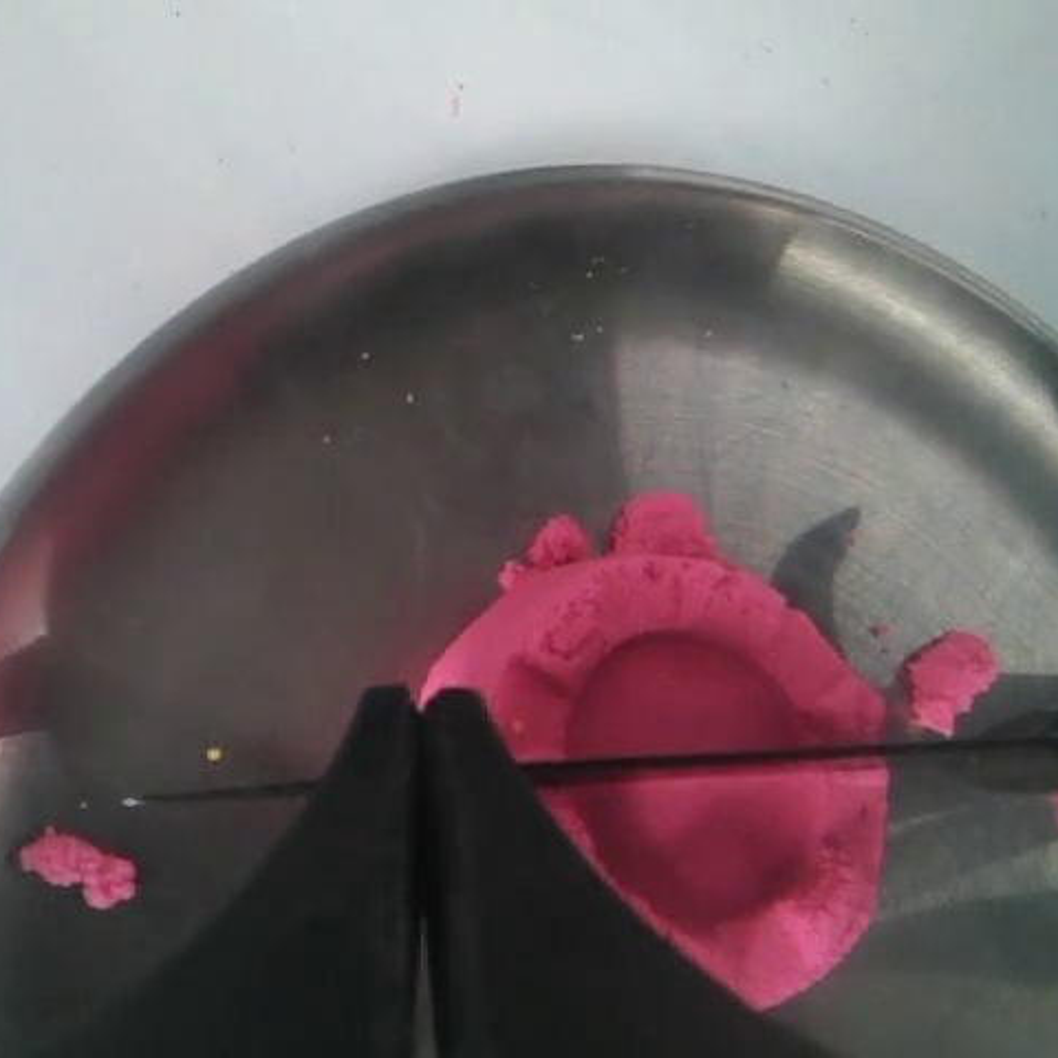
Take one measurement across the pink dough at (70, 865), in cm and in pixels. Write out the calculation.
Physical span ~ 1.5 cm
Edge pixels: (28, 846), (132, 894)
Span in the image = sqrt((132 - 28)**2 + (894 - 846)**2) = 115 px
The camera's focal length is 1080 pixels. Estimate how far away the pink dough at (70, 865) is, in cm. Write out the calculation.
Depth = focal length * physical span / span in the image = 1080 * 1.5 / 115 = 14.1 cm
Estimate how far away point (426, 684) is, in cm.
16.7
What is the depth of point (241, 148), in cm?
17.9
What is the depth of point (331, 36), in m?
0.191
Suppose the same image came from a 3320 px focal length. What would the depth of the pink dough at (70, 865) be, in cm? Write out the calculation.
Depth = focal length * physical span / span in the image = 3320 * 1.5 / 115 = 43.3 cm
